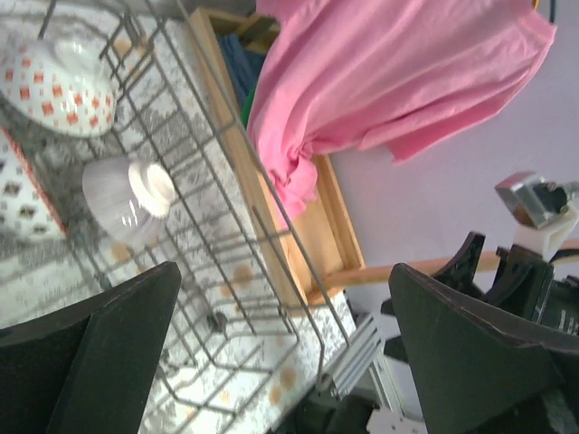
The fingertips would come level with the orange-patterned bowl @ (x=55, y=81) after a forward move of 10 in.
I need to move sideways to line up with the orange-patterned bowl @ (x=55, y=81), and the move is 9 in left.
